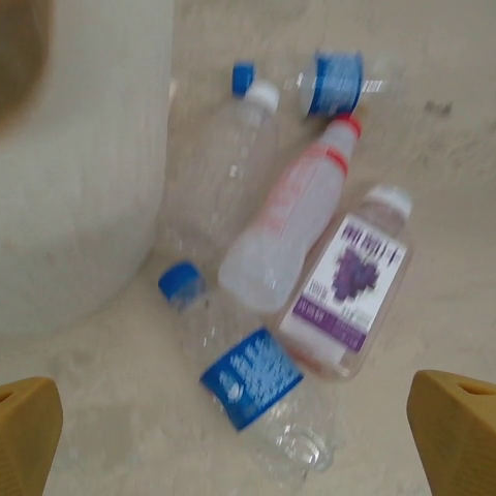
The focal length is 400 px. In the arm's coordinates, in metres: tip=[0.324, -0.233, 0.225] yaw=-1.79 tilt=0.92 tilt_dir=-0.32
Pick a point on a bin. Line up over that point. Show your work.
Bin: at (36, 207)
Spot straight below the gripper: (191, 425)
Offset right in the picture: about -0.068 m
Offset up in the picture: about 0.067 m
Picture right, in the arm's axes = (cos(yaw), sin(yaw)) = (cos(-1.79), sin(-1.79)) = (-0.217, -0.976)
Picture up, in the arm's axes = (-sin(yaw), cos(yaw)) = (0.976, -0.217)
Move = offset right * picture right + offset up * picture up = -0.068 * (-0.217, -0.976) + 0.067 * (0.976, -0.217) = (0.080, 0.052) m
New position = tip + move = (0.324, -0.233) + (0.080, 0.052) = (0.404, -0.181) m
Distance to move = sqrt(0.080^2 + 0.052^2) = 0.095 m
Lined up to begin with (within 0.02 m)? 0.095 >= 0.02, so no
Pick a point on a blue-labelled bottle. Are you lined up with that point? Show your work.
Blue-labelled bottle: at (251, 382)
Spot straight below the gripper: (191, 425)
Offset right in the picture: about 0.032 m
Offset up in the picture: about 0.022 m
Picture right, in the arm's axes = (cos(yaw), sin(yaw)) = (cos(-1.79), sin(-1.79)) = (-0.217, -0.976)
Picture up, in the arm's axes = (-sin(yaw), cos(yaw)) = (0.976, -0.217)
Move = offset right * picture right + offset up * picture up = 0.032 * (-0.217, -0.976) + 0.022 * (0.976, -0.217) = (0.015, -0.036) m
New position = tip + move = (0.324, -0.233) + (0.015, -0.036) = (0.339, -0.269) m
Distance to move = sqrt(0.015^2 + (-0.036)^2) = 0.039 m
Lined up (within 0.02 m)? 0.039 >= 0.02, so no
